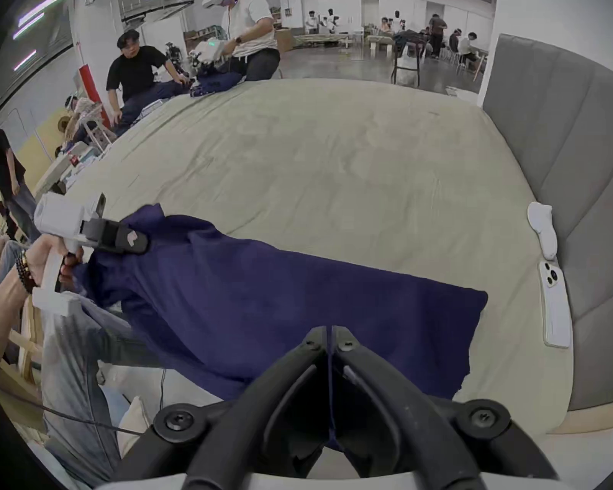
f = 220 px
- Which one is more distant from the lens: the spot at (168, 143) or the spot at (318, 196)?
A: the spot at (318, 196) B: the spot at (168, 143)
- B
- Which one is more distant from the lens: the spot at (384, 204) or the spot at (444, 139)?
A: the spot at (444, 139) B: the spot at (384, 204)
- A
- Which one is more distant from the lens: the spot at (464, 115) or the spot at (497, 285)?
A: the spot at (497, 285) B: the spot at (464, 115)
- B
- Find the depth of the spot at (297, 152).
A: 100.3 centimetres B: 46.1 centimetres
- B
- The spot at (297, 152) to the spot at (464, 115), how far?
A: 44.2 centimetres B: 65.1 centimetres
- B
